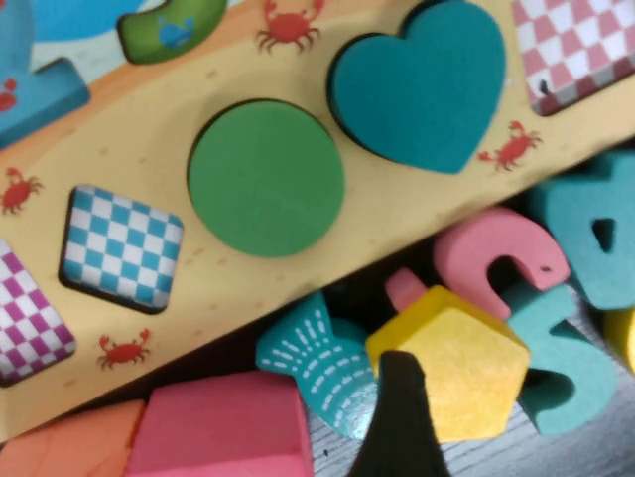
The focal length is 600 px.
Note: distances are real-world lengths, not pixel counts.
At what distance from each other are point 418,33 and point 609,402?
115 millimetres

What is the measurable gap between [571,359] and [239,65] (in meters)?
0.106

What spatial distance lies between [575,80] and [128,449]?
0.130m

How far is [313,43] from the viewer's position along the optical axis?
0.133 m

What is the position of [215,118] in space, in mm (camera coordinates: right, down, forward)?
(-23, -28, 136)

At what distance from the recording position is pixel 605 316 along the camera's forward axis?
159 millimetres

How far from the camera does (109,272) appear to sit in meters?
0.145

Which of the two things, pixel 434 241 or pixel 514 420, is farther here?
pixel 514 420

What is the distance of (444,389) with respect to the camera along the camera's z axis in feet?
0.444

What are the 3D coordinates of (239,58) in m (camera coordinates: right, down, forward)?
(-0.018, -0.041, 0.134)

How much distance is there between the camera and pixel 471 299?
0.144 metres

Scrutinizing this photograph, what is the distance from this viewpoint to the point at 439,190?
141 millimetres

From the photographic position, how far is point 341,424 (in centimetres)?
15.2

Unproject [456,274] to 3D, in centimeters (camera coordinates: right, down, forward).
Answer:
(3.2, 0.7, 14.3)

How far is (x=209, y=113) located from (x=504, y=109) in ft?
0.218

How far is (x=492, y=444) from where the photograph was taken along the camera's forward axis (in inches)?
6.76

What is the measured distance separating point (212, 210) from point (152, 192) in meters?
0.015

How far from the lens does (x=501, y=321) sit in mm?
144

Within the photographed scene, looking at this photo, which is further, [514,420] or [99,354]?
[514,420]

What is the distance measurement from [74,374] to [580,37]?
0.460 feet

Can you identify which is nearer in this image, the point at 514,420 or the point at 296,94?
the point at 296,94
